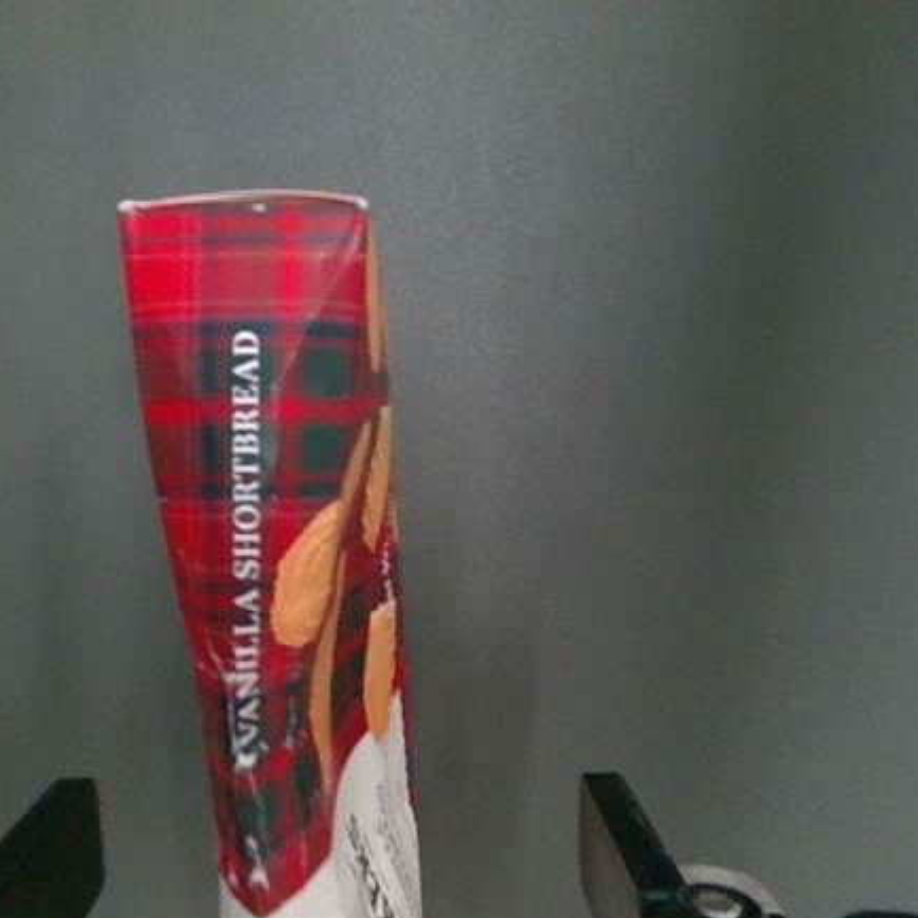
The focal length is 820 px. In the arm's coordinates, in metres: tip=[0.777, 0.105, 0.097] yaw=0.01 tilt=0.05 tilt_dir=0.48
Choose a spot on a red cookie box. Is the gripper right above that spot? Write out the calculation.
Red cookie box: pixel (293, 660)
Going straight down, the gripper lands at: (333, 783)
Offset right in the picture ≈ -0.006 m
Offset up in the picture ≈ 0.030 m
Picture right, in the arm's axes = (cos(yaw), sin(yaw)) = (cos(0.01), sin(0.01)) = (1.000, 0.010)
Picture up, in the arm's axes = (-sin(yaw), cos(yaw)) = (-0.010, 1.000)
Move = offset right × picture right + offset up × picture up = -0.006 × (1.000, 0.010) + 0.030 × (-0.010, 1.000) = (-0.006, 0.030) m
Target = tip + move = (0.777, 0.105) + (-0.006, 0.030) = (0.771, 0.135) m
Length of the move = √((-0.006)² + 0.030²) = 0.031 m
Lined up (within 0.02 m)? 0.031 ≥ 0.02, so no
